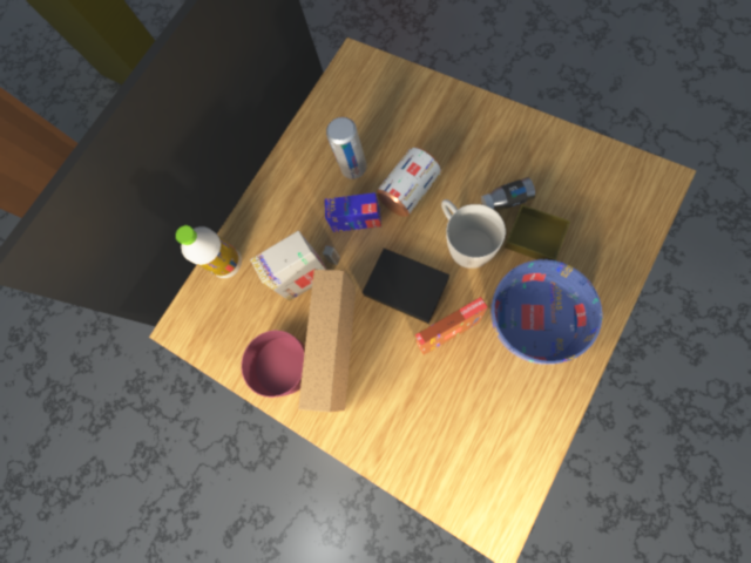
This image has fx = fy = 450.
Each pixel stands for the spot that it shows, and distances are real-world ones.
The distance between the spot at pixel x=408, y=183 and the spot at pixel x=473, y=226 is 5.7 inches.
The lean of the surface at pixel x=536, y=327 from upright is 90 degrees.
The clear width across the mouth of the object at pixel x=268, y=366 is 4.3 inches.
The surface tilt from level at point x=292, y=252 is 0 degrees.
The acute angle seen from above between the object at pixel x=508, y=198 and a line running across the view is 18 degrees.
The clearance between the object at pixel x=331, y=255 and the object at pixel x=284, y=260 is 0.4 inches.
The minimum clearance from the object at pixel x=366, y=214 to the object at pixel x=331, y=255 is 1.8 inches.
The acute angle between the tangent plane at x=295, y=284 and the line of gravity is 0 degrees.
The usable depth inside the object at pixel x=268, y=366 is 2.1 inches.
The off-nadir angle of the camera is 17 degrees.
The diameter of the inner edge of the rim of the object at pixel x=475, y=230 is 3.6 inches.
